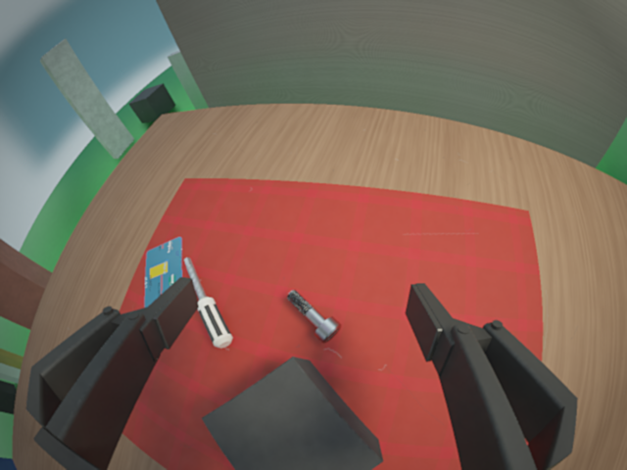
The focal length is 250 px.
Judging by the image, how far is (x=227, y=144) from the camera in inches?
13.03

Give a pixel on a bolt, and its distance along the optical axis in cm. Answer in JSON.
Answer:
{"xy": [315, 317], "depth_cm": 17.4}

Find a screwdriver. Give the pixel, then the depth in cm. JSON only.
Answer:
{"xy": [210, 312], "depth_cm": 18.7}

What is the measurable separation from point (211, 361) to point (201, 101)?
1643 mm

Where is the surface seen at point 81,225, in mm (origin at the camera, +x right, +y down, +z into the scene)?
(-426, -17, 331)

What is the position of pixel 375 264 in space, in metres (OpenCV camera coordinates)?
(0.050, 0.024, 0.201)

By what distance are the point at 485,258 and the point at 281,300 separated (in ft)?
0.581

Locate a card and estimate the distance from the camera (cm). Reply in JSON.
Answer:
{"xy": [162, 268], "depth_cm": 23.9}

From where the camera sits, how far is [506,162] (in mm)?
230

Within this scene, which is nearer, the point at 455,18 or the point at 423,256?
the point at 423,256

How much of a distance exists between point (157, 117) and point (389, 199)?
2.814 meters

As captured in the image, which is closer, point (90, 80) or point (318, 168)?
point (318, 168)

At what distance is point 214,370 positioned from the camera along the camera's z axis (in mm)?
178

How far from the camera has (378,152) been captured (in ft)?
0.878

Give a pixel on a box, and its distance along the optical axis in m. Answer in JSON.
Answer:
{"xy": [293, 425], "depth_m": 0.109}

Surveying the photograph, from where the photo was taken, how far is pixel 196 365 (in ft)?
0.597

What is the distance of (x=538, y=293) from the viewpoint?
6.10 inches

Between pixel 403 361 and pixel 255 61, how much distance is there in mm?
571

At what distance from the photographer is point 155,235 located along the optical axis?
268 mm

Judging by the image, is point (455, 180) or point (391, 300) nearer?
point (391, 300)

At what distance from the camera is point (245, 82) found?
502mm
